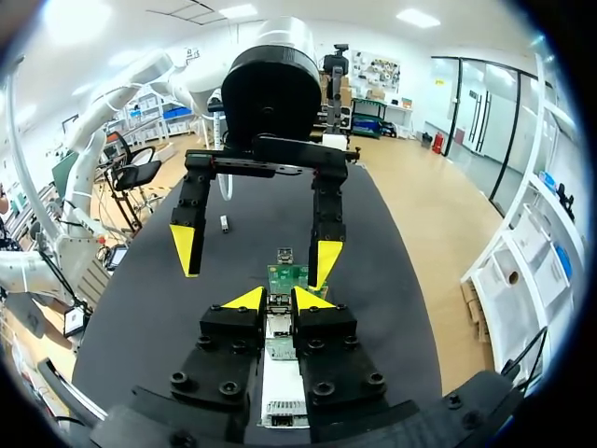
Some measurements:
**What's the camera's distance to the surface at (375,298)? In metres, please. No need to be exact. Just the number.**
0.3

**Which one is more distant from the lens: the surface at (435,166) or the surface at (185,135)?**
surface at (185,135)

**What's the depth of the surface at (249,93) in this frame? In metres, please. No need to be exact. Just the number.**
0.1

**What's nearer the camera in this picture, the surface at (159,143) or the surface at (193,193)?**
surface at (193,193)

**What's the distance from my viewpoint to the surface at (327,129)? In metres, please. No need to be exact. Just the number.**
2.3

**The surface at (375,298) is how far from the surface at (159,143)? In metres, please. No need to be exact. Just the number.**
4.3

